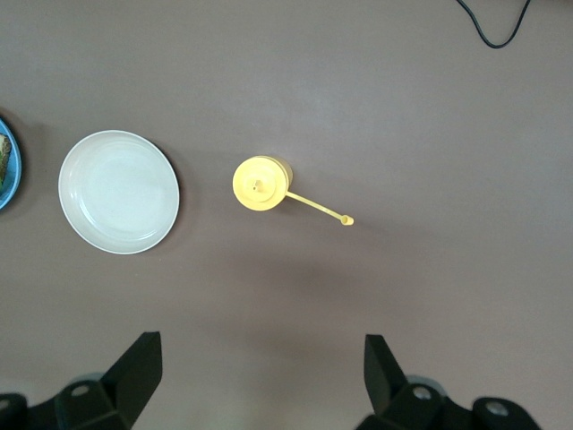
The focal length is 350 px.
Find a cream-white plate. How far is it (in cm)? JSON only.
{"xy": [118, 188], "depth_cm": 56.7}
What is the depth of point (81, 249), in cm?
59.5
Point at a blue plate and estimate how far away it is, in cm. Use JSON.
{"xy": [11, 184], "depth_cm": 56.8}
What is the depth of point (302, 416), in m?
0.623
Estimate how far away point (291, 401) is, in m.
0.619
